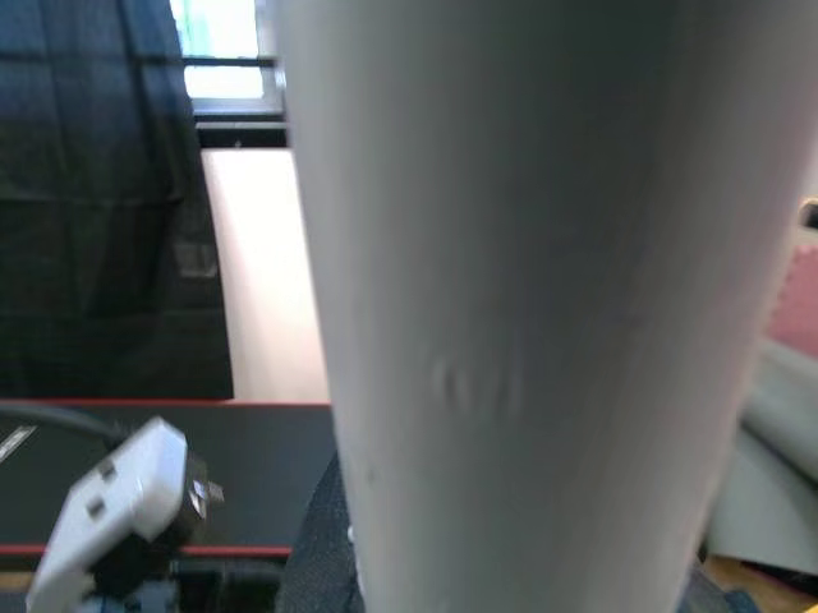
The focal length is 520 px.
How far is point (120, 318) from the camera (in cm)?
86.4
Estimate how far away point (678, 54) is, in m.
0.053
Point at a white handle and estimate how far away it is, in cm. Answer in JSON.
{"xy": [537, 308], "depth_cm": 6.4}
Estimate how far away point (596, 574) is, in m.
0.078
